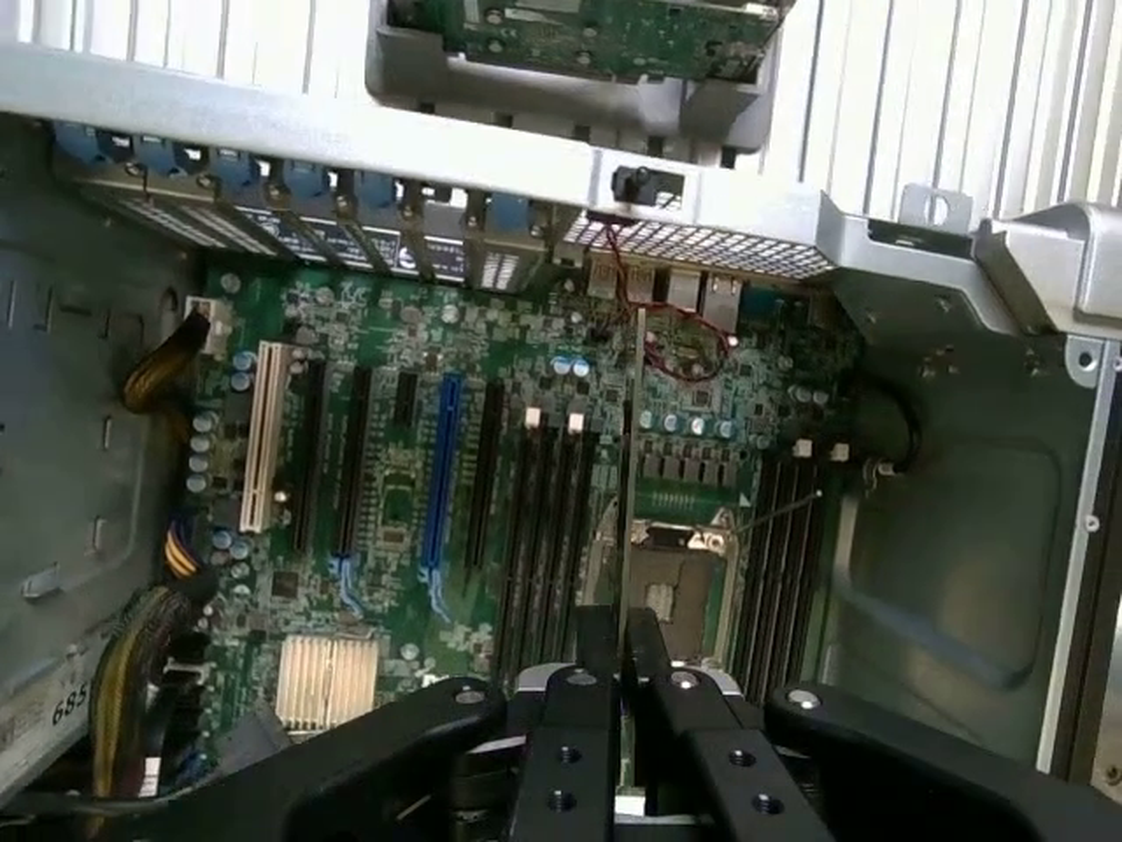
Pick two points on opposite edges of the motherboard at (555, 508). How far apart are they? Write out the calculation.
Real span: about 28.5 cm
Edge pixels: (183, 498), (759, 514)
Span in the image = sqrt((759 - 183)^2 + (514 - 498)^2) = 576 px
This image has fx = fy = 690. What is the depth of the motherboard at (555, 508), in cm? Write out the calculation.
Depth = focal length * real span / span in the image = 690 * 28.5 / 576 = 34.1 cm
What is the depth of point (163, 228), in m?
0.273
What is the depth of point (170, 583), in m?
0.258
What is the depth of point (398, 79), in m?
0.334
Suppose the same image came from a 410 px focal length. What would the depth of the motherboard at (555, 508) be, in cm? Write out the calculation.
Depth = focal length * real span / span in the image = 410 * 28.5 / 576 = 20.3 cm
